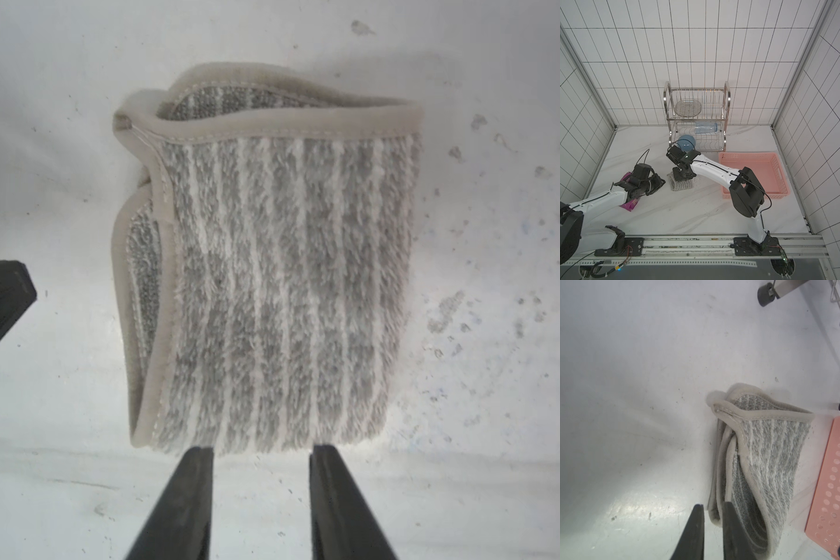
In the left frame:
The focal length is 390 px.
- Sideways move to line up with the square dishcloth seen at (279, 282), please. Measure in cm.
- 0.5cm right
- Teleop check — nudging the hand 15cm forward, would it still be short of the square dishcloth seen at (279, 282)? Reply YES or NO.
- NO
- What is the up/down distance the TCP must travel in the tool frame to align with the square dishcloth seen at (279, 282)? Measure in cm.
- 0.1cm up
